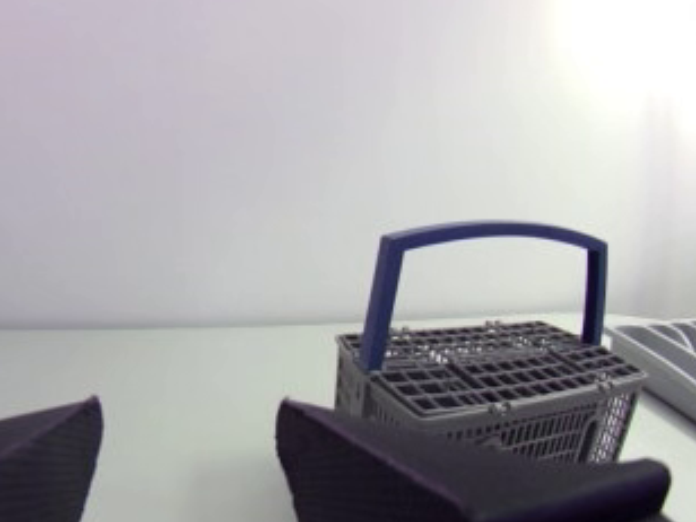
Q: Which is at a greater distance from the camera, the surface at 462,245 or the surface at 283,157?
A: The surface at 462,245
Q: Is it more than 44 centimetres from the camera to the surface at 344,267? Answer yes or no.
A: Yes
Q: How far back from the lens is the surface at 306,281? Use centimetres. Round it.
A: 83 centimetres
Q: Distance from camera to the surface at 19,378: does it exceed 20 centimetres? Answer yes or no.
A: Yes
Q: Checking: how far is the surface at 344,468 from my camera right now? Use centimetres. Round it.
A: 8 centimetres
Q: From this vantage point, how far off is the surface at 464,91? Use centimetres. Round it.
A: 86 centimetres
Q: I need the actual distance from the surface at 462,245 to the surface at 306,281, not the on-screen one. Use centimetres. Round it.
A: 30 centimetres
